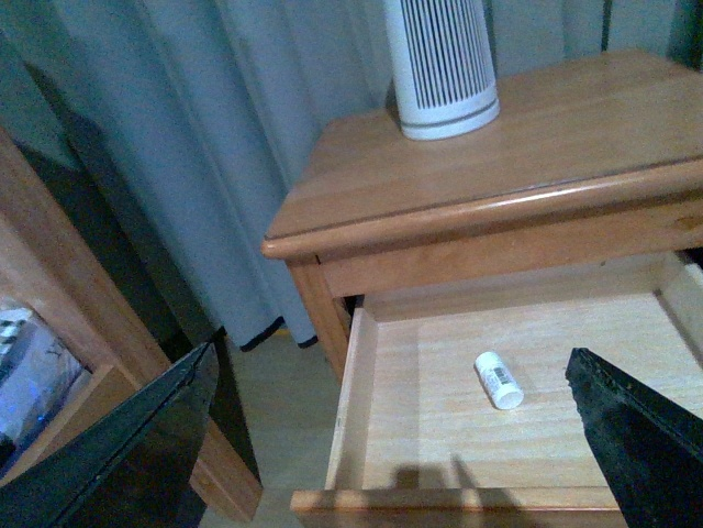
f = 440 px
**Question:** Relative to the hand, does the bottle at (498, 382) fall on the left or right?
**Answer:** right

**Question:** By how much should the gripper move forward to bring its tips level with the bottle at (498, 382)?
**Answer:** 24.7 cm

